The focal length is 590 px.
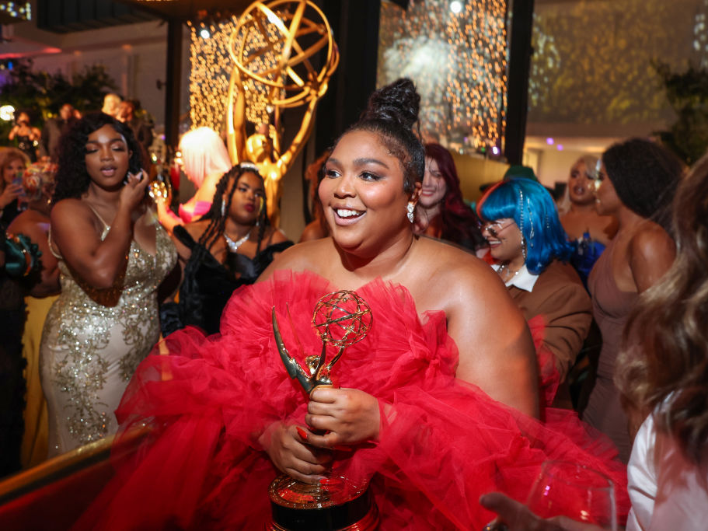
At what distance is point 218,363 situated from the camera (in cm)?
170

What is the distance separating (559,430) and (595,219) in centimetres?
412

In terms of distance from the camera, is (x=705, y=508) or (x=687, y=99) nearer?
(x=705, y=508)

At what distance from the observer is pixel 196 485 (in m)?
1.55

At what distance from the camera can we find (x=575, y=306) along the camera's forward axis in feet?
8.79

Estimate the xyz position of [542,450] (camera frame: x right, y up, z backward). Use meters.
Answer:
(0.48, -0.47, -1.52)

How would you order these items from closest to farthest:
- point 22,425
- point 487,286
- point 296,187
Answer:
point 487,286 < point 22,425 < point 296,187

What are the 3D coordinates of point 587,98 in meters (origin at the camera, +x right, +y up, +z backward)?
(6.93, 4.96, -17.62)

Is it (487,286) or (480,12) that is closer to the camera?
(487,286)

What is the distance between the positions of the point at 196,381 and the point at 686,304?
1222 millimetres

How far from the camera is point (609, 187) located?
317 cm

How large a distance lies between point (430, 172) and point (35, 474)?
2.58 meters

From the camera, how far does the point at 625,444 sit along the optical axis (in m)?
2.75

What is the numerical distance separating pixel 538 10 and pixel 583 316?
17.8 metres

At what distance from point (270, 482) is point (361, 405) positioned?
44cm

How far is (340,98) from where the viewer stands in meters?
6.18

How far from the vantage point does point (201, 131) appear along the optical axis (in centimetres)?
645

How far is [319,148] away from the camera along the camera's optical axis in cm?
623

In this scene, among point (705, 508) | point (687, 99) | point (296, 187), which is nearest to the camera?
point (705, 508)

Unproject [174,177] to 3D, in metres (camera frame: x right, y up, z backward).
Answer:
(-2.72, 1.33, -8.95)

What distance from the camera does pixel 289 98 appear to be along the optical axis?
6.46 meters

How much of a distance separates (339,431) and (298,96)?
200 inches

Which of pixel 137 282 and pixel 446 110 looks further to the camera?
pixel 446 110
